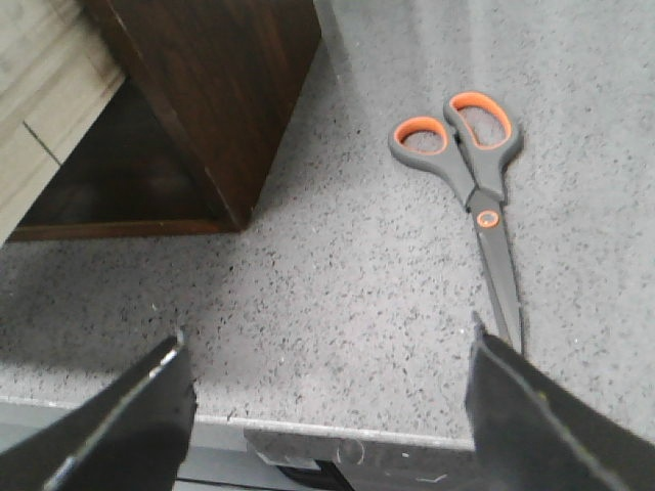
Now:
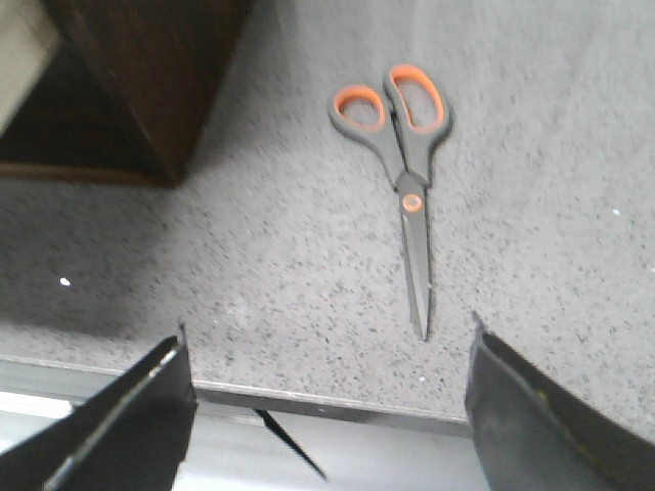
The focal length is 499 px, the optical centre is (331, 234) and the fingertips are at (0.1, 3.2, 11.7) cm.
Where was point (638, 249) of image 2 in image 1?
out of view
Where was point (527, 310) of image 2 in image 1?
[644, 323]
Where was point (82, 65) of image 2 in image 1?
[149, 111]
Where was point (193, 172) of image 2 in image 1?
[259, 216]
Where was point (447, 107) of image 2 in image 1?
[516, 125]
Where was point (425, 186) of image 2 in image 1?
[501, 203]
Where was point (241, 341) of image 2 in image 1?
[309, 377]
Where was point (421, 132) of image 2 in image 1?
[488, 149]
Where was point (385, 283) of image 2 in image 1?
[466, 306]
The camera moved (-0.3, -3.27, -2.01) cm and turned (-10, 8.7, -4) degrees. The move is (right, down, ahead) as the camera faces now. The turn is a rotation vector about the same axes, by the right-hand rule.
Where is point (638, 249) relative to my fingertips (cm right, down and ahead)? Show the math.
Same point in image 1: out of view, so can't triangulate
Depth: about 27.3 cm
Right of the camera: about 16.6 cm
Down from the camera: about 0.8 cm
From the fingertips = (right, down, depth) - fingertips = (16.6, 0.8, 27.3) - (0.1, 3.2, 11.7) = (16.5, -2.4, 15.6) cm
Would closing now pinch that exact spot? no
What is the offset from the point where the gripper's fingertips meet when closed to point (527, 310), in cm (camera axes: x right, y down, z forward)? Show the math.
Same point in image 1: (644, 323)
Lens distortion: small
Corrected for the turn = (644, 323) rotated by (10, -8.7, 4) degrees = (539, 249)
Disparity in y = 249 - 310 = -61 px
Pixels from centre = 249 - 234 = 15 px
Depth = (focal length * move down - pixels from centre * move ahead) / disparity = (499 * (-3.27) - 15 * (-2.01)) / (-61) = (-1631.73 - (-30.15)) / (-61) = -1601.58 / (-61) = 26.3 cm
Right of the camera = (x - centre x) * depth / focal length = (527 - 331) * 26.3 / 499 = 10.3 cm
Down from the camera = (y - centre y) * depth / focal length = (310 - 234) * 26.3 / 499 = 4.0 cm
From the fingertips = (right, down, depth) - fingertips = (10.3, 4.0, 26.3) - (0.1, 3.2, 11.7) = (10.2, 0.8, 14.6) cm
Would closing now pinch that exact spot? no
